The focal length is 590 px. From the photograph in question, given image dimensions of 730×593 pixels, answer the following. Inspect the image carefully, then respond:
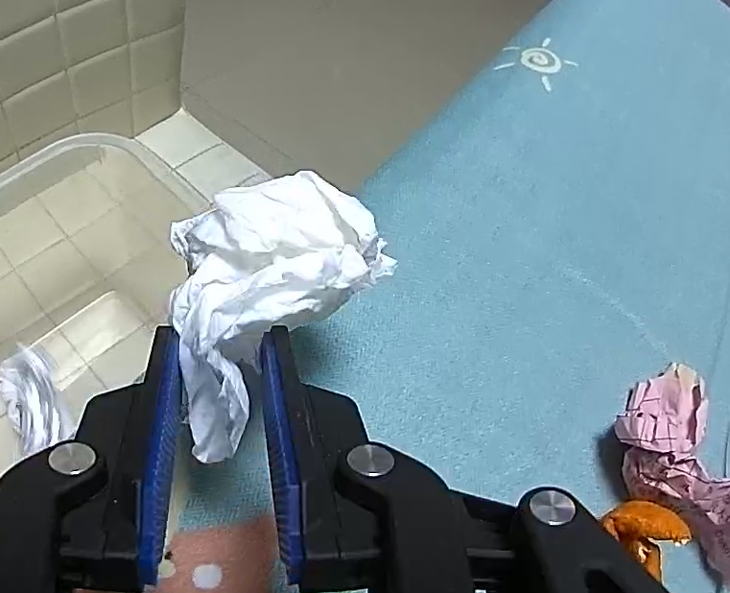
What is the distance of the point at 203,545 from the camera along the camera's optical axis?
13.7 centimetres

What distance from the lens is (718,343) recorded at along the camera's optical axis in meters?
0.21

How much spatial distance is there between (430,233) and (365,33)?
4.698ft

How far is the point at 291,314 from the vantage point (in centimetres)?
12.2

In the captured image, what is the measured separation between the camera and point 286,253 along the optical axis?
0.409 feet

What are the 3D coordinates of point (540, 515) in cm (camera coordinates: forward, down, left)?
(7.6, 3.0, -2.5)

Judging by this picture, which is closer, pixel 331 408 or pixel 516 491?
pixel 331 408

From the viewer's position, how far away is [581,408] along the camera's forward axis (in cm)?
18.3

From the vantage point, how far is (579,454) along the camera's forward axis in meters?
0.17

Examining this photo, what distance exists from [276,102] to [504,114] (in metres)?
1.12

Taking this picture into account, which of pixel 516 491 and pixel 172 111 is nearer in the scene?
pixel 516 491

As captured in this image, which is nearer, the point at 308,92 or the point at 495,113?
the point at 495,113

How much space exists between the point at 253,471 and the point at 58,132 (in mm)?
458

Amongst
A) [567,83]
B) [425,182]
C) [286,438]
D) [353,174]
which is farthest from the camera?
[353,174]

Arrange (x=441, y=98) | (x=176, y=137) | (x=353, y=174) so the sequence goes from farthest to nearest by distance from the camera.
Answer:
(x=441, y=98) > (x=353, y=174) > (x=176, y=137)

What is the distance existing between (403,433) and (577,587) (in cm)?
10.4

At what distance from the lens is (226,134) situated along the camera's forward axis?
47.13 inches

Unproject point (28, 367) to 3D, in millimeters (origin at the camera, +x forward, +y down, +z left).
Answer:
(409, 64, 258)

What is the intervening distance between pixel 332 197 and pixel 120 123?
0.49m

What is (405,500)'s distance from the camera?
77 mm

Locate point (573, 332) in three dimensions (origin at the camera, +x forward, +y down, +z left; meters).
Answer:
(0.197, 0.014, -0.073)

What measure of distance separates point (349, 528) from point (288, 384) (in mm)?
31

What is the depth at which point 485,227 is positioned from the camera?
210 mm
